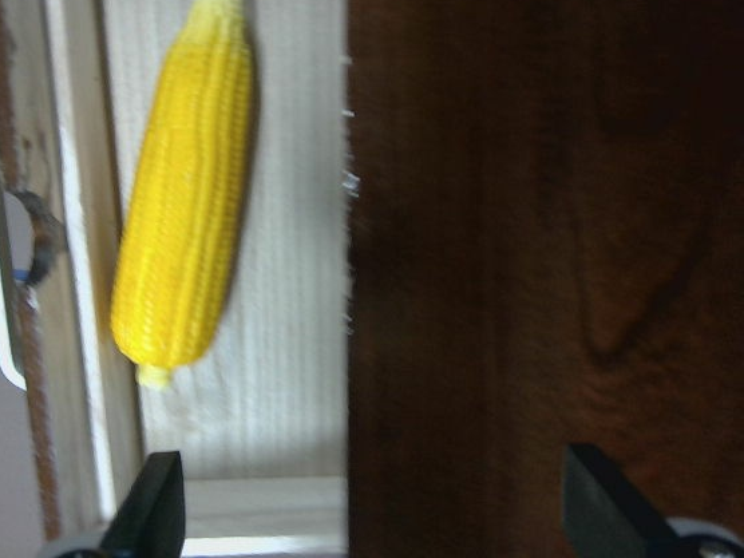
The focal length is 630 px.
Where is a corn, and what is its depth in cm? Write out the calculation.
Pixel: (182, 182)
Edges: (137, 169), (246, 190)
Size in the image = sqrt((246 - 137)**2 + (190 - 169)**2) = 111 px
True size ~ 4.8 cm
Distance from the camera = focal length * true size / size in the image = 630 * 4.8 / 111 = 27.2 cm
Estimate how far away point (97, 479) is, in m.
0.280
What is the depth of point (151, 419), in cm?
31.3
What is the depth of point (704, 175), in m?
0.237
